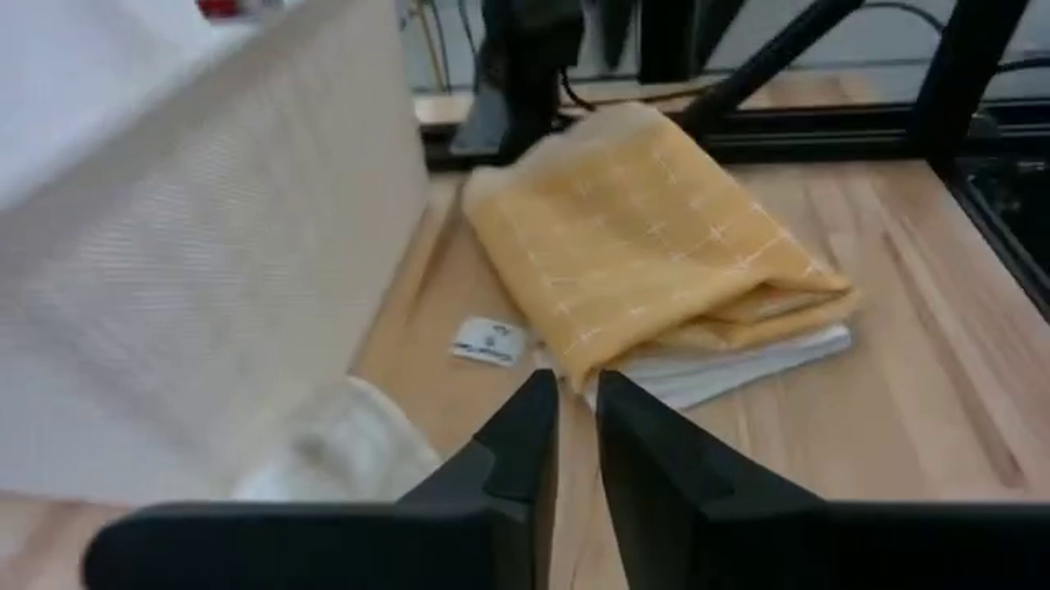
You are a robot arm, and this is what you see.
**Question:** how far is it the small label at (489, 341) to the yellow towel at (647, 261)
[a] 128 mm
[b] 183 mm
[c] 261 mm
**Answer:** [a]

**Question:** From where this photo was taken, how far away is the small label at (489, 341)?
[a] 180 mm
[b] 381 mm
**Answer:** [b]

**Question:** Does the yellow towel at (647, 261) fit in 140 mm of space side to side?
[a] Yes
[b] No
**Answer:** [b]

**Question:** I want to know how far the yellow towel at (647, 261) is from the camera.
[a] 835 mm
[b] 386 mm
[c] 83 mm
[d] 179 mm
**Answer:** [b]

